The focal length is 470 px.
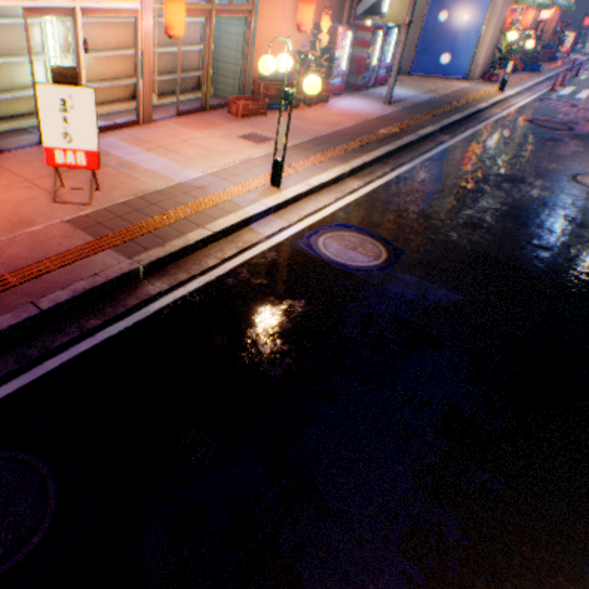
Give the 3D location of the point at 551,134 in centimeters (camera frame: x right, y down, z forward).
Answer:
(797, -512, 1605)

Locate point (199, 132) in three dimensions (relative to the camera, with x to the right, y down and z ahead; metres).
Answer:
(-2.26, -3.80, 10.77)

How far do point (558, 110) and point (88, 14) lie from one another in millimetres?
18131

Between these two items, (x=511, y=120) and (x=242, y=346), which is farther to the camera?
(x=511, y=120)

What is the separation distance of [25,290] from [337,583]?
13.9ft

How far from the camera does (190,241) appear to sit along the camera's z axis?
6.52m

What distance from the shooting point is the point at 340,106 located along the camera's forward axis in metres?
14.9

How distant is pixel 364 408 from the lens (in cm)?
478

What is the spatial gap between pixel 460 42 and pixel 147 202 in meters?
18.9

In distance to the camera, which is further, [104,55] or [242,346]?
[104,55]

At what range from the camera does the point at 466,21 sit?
20525mm

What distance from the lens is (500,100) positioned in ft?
63.3

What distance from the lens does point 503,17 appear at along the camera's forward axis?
71.5 ft

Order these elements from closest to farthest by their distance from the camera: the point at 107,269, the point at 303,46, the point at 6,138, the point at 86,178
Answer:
the point at 107,269 → the point at 86,178 → the point at 6,138 → the point at 303,46

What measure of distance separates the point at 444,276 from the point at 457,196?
356 centimetres

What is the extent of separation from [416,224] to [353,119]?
6.30m

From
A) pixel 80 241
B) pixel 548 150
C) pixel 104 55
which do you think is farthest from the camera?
pixel 548 150

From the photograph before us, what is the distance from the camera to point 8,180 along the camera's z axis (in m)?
7.26

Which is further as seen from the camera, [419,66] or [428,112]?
[419,66]

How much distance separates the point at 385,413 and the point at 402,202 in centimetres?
563

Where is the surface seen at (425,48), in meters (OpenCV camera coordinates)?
(5.41, -10.54, 20.77)

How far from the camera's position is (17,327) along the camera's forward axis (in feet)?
15.1

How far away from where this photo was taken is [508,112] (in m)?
18.3
